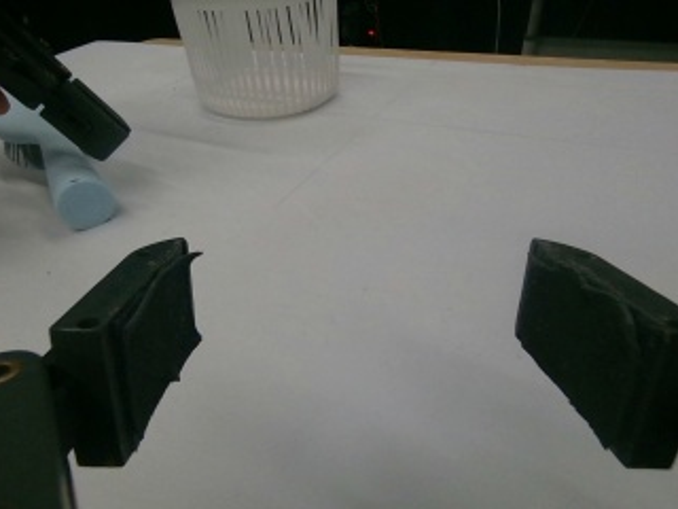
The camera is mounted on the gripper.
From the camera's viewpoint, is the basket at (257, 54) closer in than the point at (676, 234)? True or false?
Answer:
false
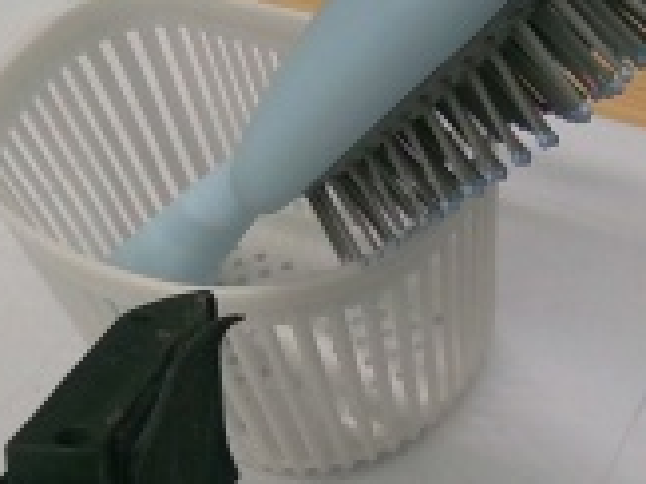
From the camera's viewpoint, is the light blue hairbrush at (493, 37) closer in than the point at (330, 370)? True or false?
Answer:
true
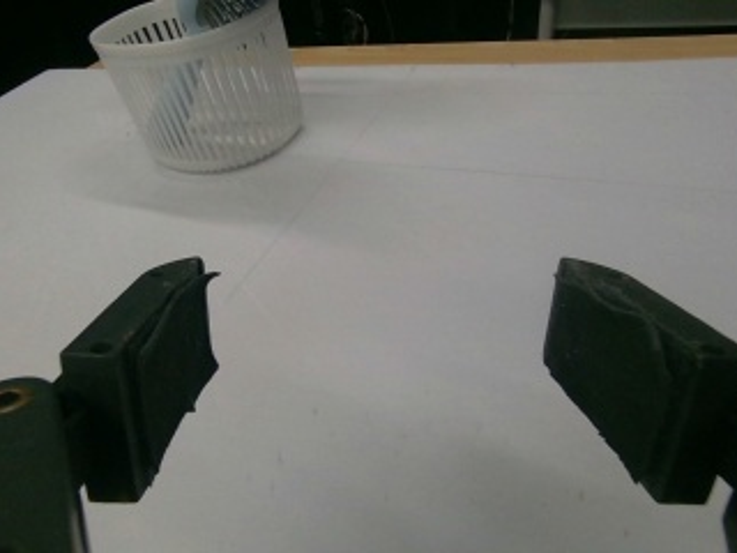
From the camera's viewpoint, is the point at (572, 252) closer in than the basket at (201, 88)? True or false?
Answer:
true
